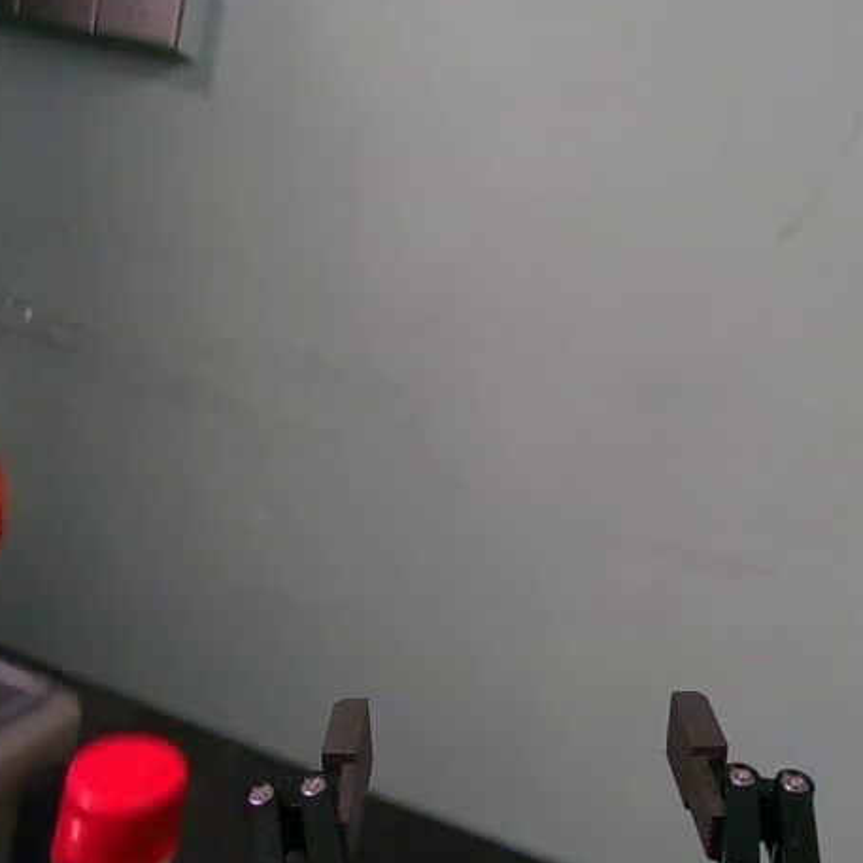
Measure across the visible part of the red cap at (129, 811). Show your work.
Physical size: about 2.8 cm
Edge pixels: (62, 800), (179, 820)
Size in pixels = sqrt((179 - 62)^2 + (820 - 800)^2) = 119 px
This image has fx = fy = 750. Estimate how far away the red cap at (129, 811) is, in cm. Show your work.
Distance from the camera = focal length * physical size / size in pixels = 750 * 2.8 / 119 = 17.6 cm
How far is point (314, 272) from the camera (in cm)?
73.0
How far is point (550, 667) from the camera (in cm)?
73.1
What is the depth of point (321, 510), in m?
0.760
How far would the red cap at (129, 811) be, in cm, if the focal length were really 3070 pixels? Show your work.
Distance from the camera = focal length * physical size / size in pixels = 3070 * 2.8 / 119 = 72.2 cm
